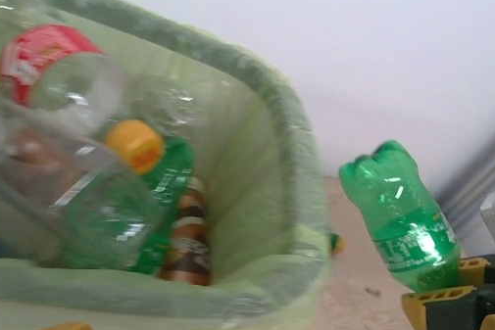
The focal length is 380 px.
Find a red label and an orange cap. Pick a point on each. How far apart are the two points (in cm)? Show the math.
Red label: pixel (45, 58), depth ≈ 20.8 cm
Orange cap: pixel (133, 146), depth ≈ 20.7 cm
Offset across the image ≈ 7.0 cm
Depth offset = 20.8 - 20.7 = 0.1 cm
Straight-line distance = sqrt(offset across the image^2 + depth offset^2) = sqrt(7.0^2 + 0.1^2) = 7.0 cm
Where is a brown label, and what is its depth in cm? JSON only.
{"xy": [188, 245], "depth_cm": 30.5}
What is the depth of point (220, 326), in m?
0.143
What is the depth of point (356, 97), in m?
0.681
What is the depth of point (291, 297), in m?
0.166
